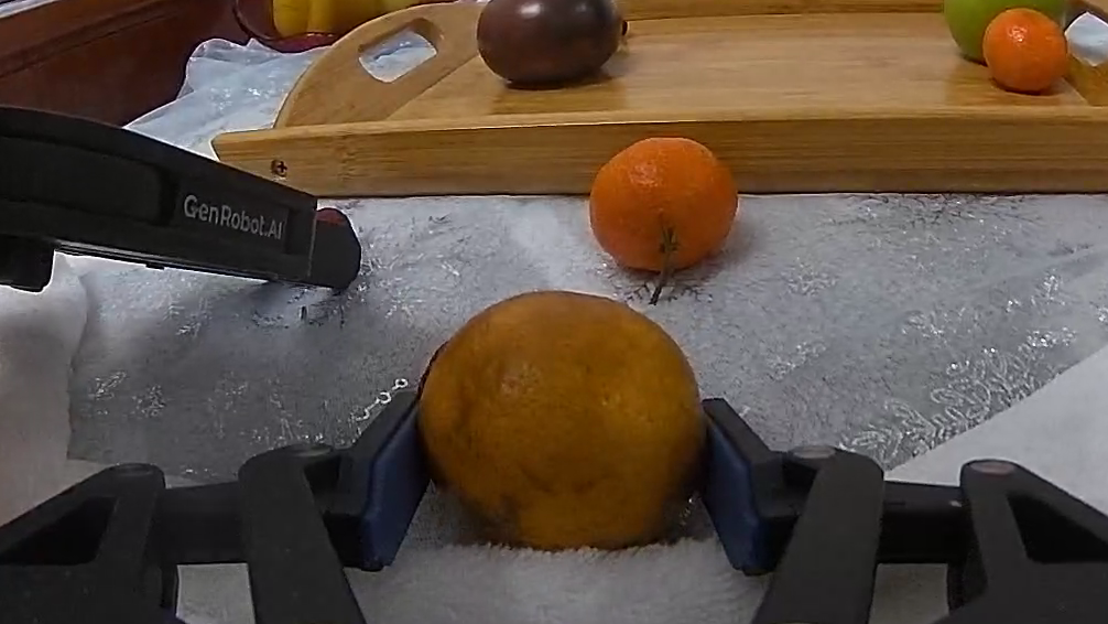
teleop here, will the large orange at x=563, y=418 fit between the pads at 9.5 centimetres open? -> Yep
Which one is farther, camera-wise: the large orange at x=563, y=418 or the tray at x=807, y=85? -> The tray
